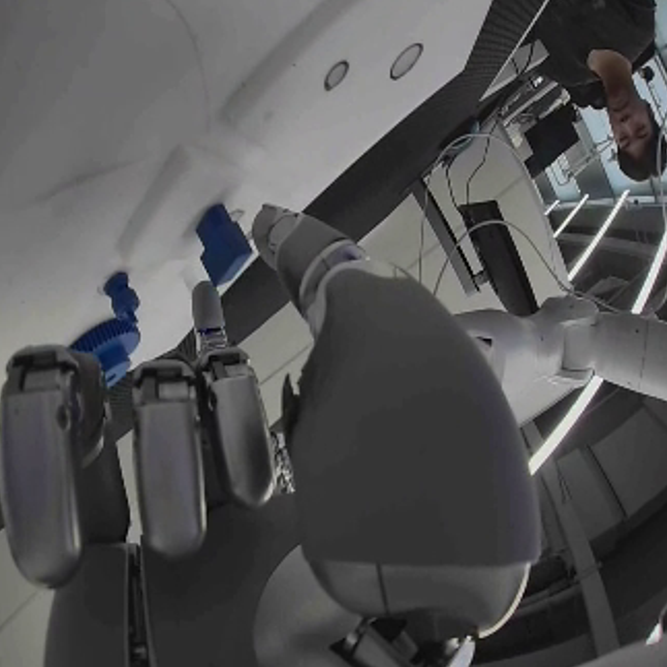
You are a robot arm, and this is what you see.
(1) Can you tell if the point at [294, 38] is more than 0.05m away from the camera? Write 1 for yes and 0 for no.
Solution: 1
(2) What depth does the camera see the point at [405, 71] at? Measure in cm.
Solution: 13.2cm
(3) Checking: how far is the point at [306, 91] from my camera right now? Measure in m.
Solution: 0.098m
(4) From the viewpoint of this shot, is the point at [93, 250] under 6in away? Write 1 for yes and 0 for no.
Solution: 1
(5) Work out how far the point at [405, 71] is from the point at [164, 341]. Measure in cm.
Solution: 28.7cm
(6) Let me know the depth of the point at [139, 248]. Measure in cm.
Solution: 10.0cm
